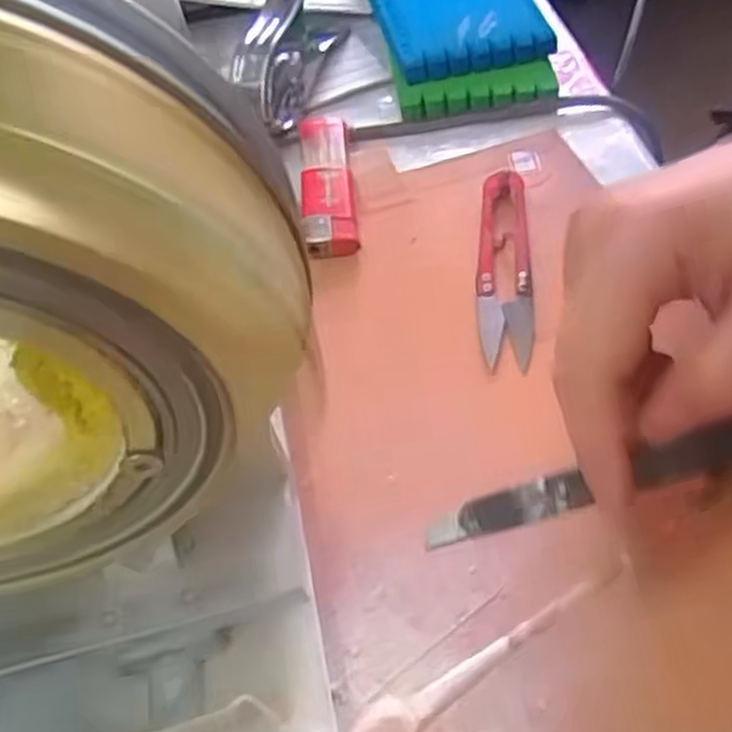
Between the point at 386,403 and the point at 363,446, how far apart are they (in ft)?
0.064

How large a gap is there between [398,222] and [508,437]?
0.125 m

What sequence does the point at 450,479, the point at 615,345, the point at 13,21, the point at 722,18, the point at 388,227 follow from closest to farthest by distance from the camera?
the point at 13,21, the point at 615,345, the point at 450,479, the point at 388,227, the point at 722,18

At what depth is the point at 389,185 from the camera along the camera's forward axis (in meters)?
0.371

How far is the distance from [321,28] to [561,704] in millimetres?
374

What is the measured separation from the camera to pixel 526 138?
1.247 ft

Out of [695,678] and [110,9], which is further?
[695,678]

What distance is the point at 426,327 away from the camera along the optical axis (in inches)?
12.59

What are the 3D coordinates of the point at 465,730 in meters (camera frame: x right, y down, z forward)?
(0.029, 0.102, 0.228)

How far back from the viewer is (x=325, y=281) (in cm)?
34.3

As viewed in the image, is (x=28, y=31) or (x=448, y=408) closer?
(x=28, y=31)

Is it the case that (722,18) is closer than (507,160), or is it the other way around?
(507,160)

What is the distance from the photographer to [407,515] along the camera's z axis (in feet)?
0.885

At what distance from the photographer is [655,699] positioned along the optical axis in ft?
0.727

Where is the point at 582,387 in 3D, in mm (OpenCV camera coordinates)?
(59, 6, 210)

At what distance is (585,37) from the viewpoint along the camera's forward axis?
145.6 centimetres

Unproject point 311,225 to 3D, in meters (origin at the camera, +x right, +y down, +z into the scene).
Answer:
(-0.021, -0.060, 0.344)

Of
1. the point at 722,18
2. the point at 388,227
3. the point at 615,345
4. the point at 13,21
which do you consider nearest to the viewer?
the point at 13,21

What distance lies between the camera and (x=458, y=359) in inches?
12.11

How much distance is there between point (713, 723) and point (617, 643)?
0.034 m

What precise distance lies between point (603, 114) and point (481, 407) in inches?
7.26

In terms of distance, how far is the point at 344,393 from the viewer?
308 mm

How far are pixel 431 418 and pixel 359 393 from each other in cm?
3.0
